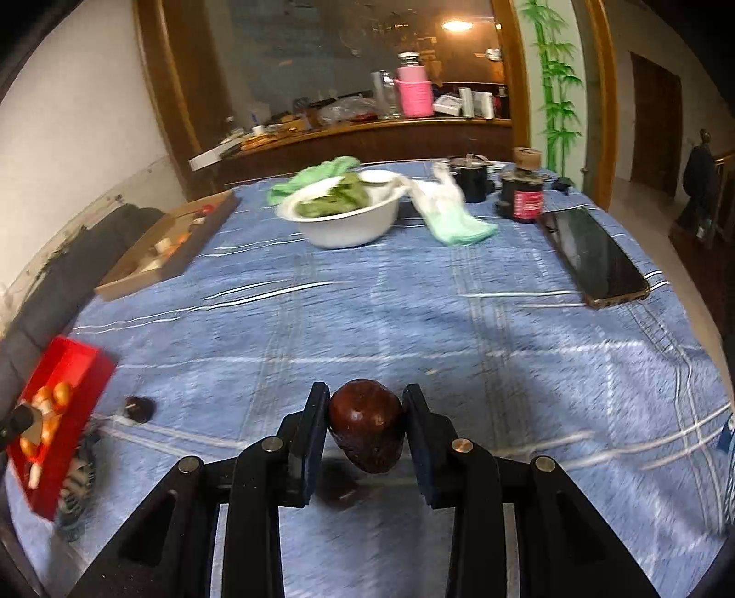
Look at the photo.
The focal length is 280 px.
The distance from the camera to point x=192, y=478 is 2.3 in.
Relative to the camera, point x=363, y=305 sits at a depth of 8.6 in.
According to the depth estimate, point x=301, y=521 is 4.7 in from the camera.
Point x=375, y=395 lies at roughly 4.1 in from the camera.
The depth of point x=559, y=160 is 23.2 in.
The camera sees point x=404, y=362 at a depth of 7.3 in.
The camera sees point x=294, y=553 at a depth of 4.2 in.
